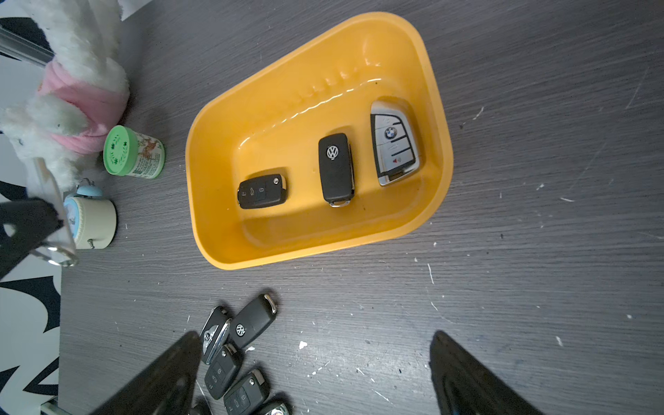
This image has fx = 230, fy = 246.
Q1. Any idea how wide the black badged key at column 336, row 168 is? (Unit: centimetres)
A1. 3 centimetres

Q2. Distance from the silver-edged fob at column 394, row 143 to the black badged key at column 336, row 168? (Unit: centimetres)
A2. 6 centimetres

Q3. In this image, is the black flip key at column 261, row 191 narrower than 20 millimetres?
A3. no

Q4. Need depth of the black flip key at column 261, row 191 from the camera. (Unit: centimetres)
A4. 26 centimetres

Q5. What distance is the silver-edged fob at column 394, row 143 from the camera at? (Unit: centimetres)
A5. 21 centimetres

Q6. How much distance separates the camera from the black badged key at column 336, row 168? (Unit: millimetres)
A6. 231 millimetres

